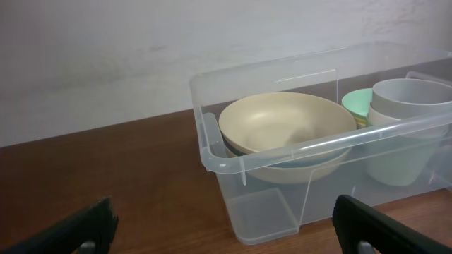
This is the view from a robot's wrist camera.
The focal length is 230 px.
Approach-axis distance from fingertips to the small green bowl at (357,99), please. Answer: 299 millimetres
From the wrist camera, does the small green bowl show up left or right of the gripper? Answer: right
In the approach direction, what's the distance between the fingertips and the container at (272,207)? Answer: 104 millimetres
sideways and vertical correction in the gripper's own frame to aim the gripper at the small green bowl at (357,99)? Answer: right: 221 millimetres / down: 56 millimetres
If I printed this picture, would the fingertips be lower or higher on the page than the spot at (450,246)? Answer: higher
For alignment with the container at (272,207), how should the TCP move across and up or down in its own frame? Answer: right: 47 millimetres / down: 105 millimetres
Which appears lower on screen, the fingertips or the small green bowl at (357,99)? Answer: the fingertips
